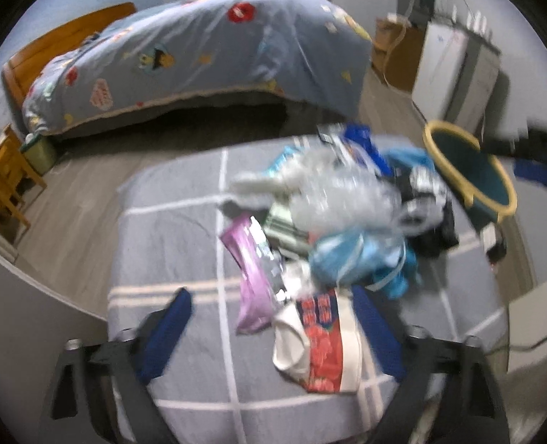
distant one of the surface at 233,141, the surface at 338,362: The surface at 233,141
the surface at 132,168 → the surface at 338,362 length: 85.4 cm
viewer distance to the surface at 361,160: 25.5 cm
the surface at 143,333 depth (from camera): 6.1 cm
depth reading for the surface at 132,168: 68.7 cm
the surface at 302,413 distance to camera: 13.9 cm
